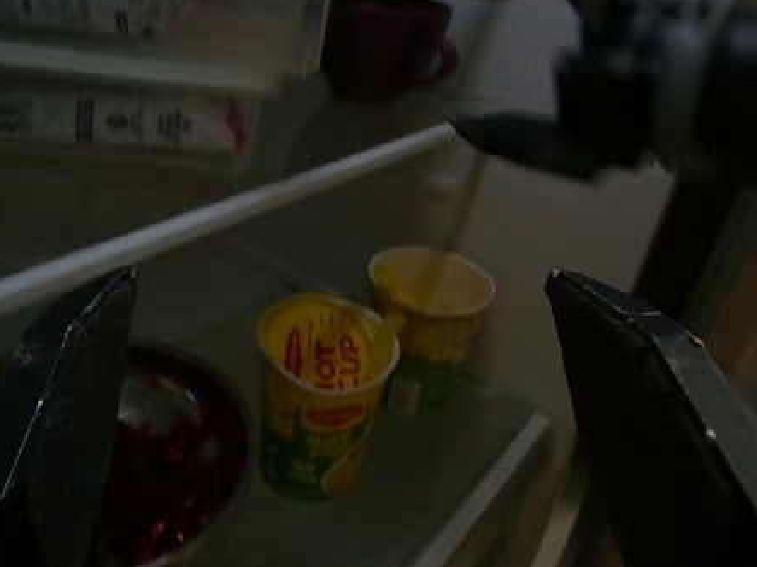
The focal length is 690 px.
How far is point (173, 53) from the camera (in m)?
0.288
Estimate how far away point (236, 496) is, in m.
0.351
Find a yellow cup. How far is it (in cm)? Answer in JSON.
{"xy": [328, 368], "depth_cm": 43.8}
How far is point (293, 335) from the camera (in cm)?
43.1
